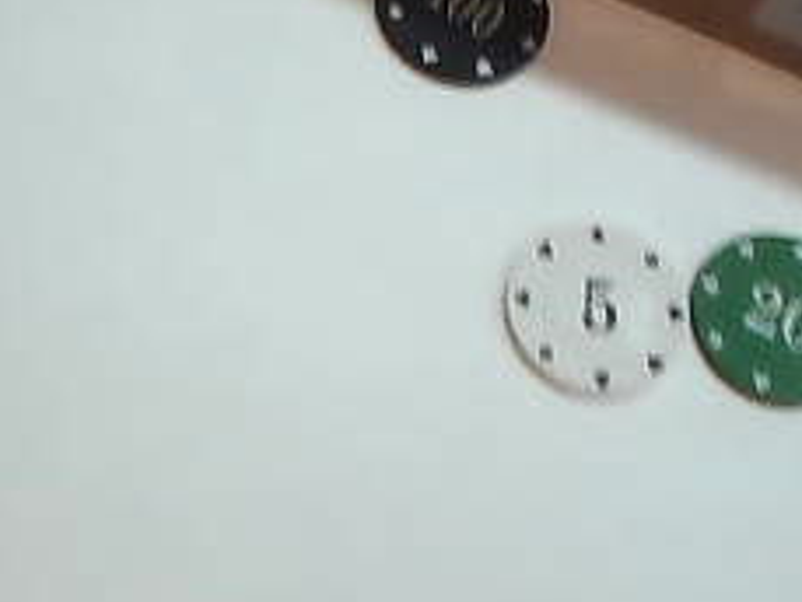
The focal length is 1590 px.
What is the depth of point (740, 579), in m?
0.309
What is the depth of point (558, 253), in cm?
32.7
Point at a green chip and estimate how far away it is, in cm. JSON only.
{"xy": [779, 316], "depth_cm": 33.1}
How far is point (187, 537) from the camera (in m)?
0.291
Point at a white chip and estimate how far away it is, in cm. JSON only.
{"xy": [593, 309], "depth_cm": 32.4}
